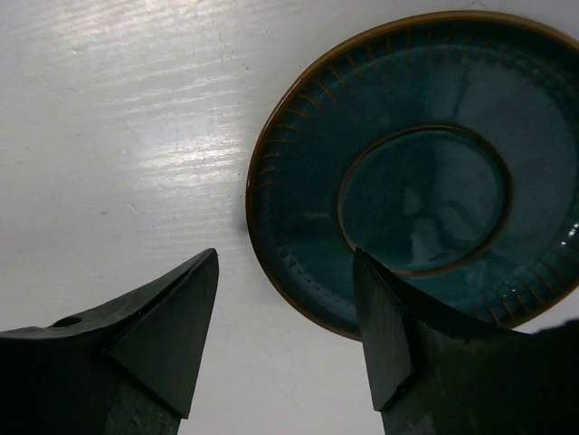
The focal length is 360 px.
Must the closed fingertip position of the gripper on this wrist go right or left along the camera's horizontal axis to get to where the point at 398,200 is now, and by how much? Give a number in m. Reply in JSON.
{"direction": "right", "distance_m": 0.046}

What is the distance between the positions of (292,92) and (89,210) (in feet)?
0.38

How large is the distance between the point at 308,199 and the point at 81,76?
3.98 inches

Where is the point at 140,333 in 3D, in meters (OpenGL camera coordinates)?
(-0.034, -0.026, -0.077)

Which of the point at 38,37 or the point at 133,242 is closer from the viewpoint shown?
the point at 38,37

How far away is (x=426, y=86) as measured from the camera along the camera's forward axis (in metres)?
0.12

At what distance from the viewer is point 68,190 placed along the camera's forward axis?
0.16 meters

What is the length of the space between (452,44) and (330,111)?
0.04 m

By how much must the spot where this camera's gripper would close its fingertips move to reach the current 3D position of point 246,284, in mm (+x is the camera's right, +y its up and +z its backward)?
(-20, -16, -31)

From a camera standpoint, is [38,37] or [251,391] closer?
[38,37]

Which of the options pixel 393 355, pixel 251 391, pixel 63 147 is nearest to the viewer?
pixel 393 355

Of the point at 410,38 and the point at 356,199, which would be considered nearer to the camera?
the point at 410,38

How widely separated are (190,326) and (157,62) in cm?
9.6

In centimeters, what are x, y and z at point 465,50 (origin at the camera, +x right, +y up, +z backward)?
(5.3, 5.2, -11.1)

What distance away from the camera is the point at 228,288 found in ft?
0.60

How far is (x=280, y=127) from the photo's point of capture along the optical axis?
12.8cm

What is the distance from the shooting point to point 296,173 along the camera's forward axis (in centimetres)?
14.0

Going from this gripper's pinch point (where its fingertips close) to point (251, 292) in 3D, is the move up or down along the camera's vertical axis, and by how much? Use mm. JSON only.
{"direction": "down", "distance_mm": 21}

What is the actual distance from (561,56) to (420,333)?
0.331 ft

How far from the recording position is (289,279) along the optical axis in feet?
0.53

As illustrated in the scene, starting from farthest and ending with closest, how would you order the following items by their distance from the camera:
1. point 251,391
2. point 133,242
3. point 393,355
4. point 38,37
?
point 251,391 → point 133,242 → point 38,37 → point 393,355

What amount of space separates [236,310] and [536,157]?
0.15 metres

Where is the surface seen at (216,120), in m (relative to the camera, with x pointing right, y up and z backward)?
(-0.032, 0.037, -0.140)

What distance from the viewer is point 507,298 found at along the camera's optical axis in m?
0.15

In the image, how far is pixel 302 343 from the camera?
0.20 metres

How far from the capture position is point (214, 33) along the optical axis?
125mm

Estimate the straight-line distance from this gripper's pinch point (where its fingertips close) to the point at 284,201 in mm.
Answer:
24
